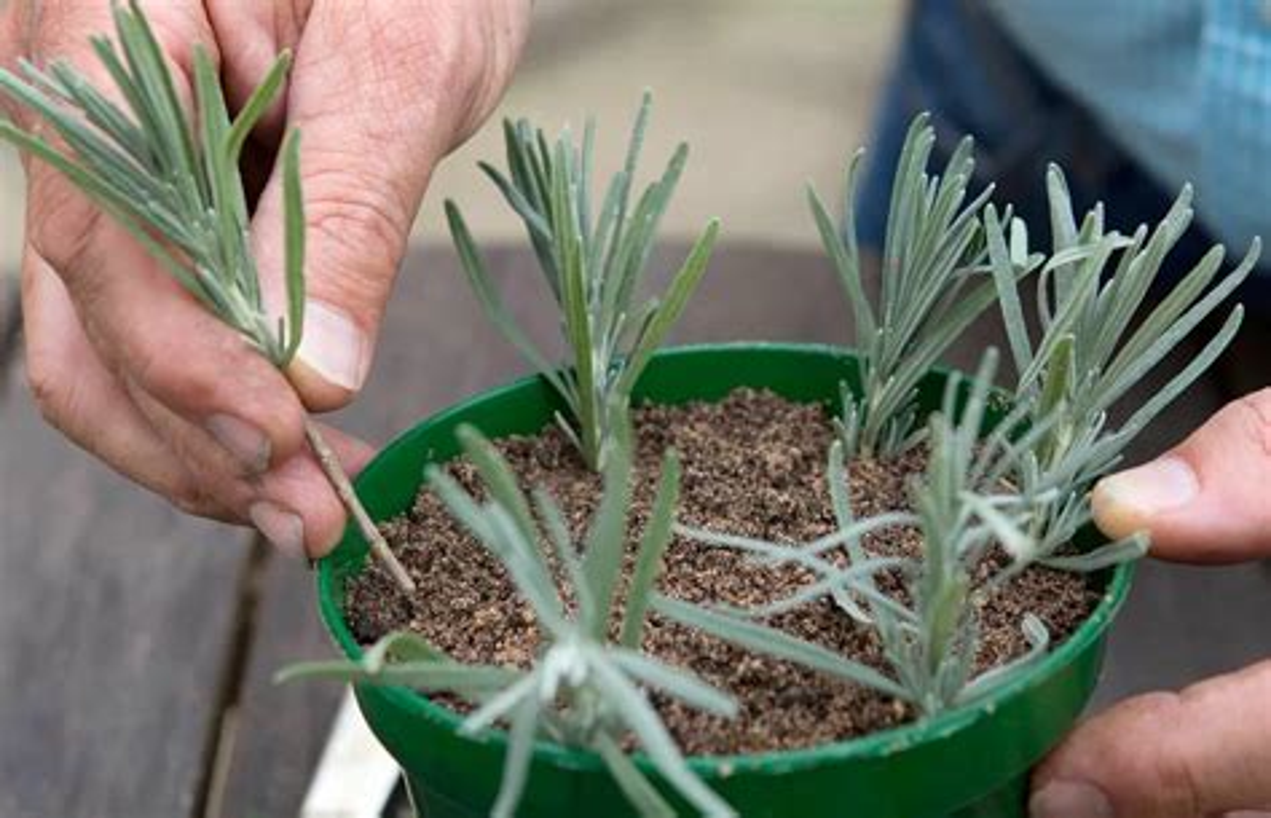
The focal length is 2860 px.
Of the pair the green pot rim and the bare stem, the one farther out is the bare stem.
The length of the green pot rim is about 0.125 m.
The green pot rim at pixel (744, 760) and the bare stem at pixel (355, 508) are 0.107 m apart.
